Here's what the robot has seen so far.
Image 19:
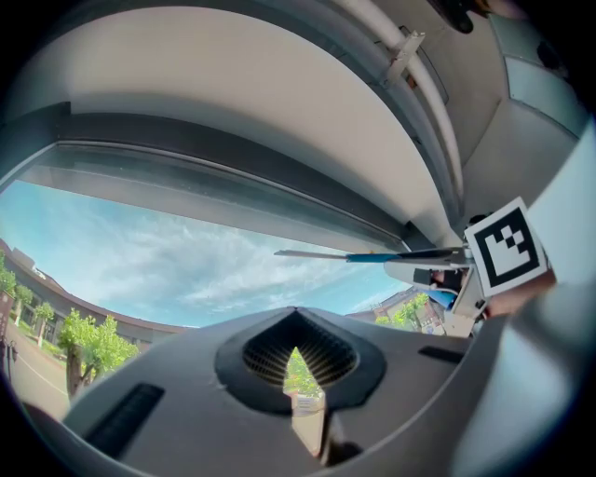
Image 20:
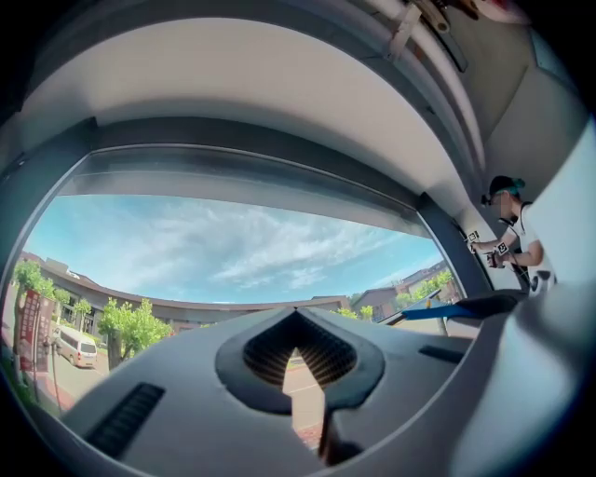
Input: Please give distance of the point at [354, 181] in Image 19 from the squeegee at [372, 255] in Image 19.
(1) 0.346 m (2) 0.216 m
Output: 1
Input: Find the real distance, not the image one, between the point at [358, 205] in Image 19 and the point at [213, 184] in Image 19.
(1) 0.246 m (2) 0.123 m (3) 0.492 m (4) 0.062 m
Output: 3
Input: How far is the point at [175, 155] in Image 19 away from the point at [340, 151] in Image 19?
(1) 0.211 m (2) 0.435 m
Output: 2
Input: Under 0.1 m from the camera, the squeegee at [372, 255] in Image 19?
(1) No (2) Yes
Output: 1
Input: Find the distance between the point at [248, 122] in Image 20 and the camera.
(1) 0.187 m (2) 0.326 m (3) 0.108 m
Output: 2
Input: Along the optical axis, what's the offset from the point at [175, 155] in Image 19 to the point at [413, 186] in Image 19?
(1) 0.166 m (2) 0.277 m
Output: 2
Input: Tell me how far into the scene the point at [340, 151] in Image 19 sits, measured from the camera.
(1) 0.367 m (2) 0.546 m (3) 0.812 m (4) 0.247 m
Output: 1
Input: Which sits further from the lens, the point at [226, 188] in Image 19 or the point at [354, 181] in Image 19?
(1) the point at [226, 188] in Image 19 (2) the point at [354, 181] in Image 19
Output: 2
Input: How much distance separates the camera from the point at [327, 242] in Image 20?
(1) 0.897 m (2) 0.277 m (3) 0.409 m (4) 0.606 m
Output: 4
